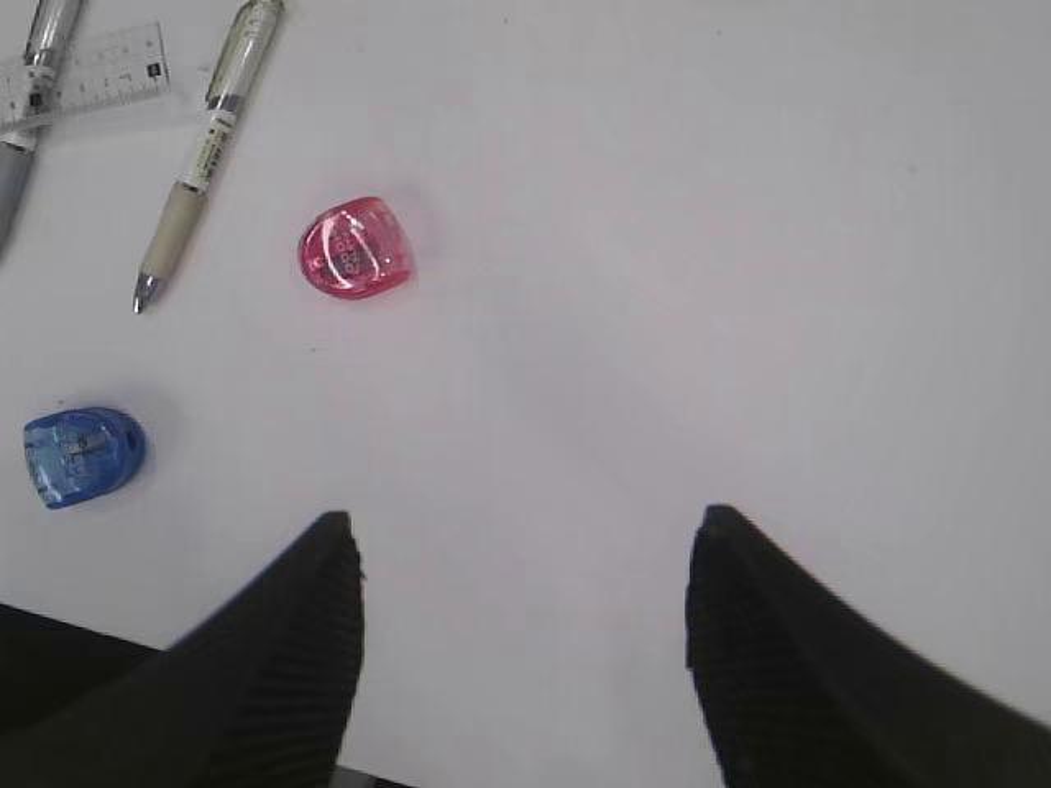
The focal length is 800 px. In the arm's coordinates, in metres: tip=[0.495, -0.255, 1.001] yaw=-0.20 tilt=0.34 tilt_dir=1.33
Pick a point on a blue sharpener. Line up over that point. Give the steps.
Blue sharpener: at (86, 452)
Going straight down, the gripper lands at: (503, 379)
Gap right in the picture ≈ -0.161 m
Gap up in the picture ≈ -0.026 m
Picture right, in the arm's axes = (cos(yaw), sin(yaw)) = (cos(-0.20), sin(-0.20)) = (0.980, -0.199)
Picture up, in the arm's axes = (-sin(yaw), cos(yaw)) = (0.199, 0.980)
Move = gap right · picture right + gap up · picture up = -0.161 · (0.980, -0.199) + (-0.026) · (0.199, 0.980) = (-0.163, 0.007) m
Goal = tip + move = (0.495, -0.255) + (-0.163, 0.007) = (0.332, -0.248) m
Distance to move = √((-0.163)² + 0.007²) = 0.163 m
Already lined up (within 0.02 m)? 0.163 ≥ 0.02, so no
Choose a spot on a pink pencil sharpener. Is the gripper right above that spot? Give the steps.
Pink pencil sharpener: at (355, 255)
Going straight down, the gripper lands at: (503, 379)
Gap right in the picture ≈ -0.058 m
Gap up in the picture ≈ 0.050 m
Picture right, in the arm's axes = (cos(yaw), sin(yaw)) = (cos(-0.20), sin(-0.20)) = (0.980, -0.199)
Picture up, in the arm's axes = (-sin(yaw), cos(yaw)) = (0.199, 0.980)
Move = gap right · picture right + gap up · picture up = -0.058 · (0.980, -0.199) + 0.050 · (0.199, 0.980) = (-0.047, 0.061) m
Goal = tip + move = (0.495, -0.255) + (-0.047, 0.061) = (0.448, -0.194) m
Distance to move = √((-0.047)² + 0.061²) = 0.077 m
Lined up (within 0.02 m)? 0.077 ≥ 0.02, so no
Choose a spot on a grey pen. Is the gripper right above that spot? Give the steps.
Grey pen: at (17, 179)
Going straight down, the gripper lands at: (503, 379)
Gap right in the picture ≈ -0.194 m
Gap up in the picture ≈ 0.081 m
Picture right, in the arm's axes = (cos(yaw), sin(yaw)) = (cos(-0.20), sin(-0.20)) = (0.980, -0.199)
Picture up, in the arm's axes = (-sin(yaw), cos(yaw)) = (0.199, 0.980)
Move = gap right · picture right + gap up · picture up = -0.194 · (0.980, -0.199) + 0.081 · (0.199, 0.980) = (-0.174, 0.118) m
Goal = tip + move = (0.495, -0.255) + (-0.174, 0.118) = (0.321, -0.137) m
Distance to move = √((-0.174)² + 0.118²) = 0.210 m
Lined up (within 0.02 m)? 0.210 ≥ 0.02, so no
